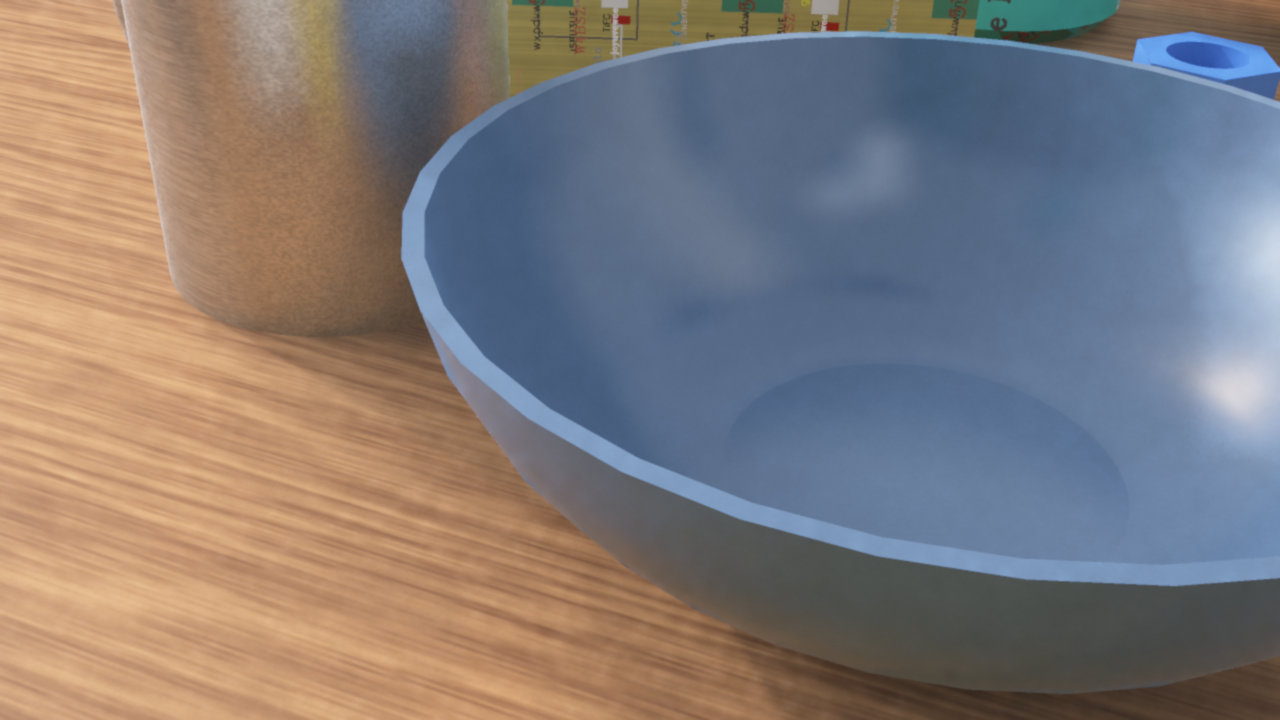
Depth to the bowl located at (888,345), please. Give it in centimeters.
25.1

Which of the point at (429,369) and the point at (368,579) is at the front, depth-wise?
point at (368,579)

What is the depth value of the point at (366,213)? Give it in centimeters.
24.6

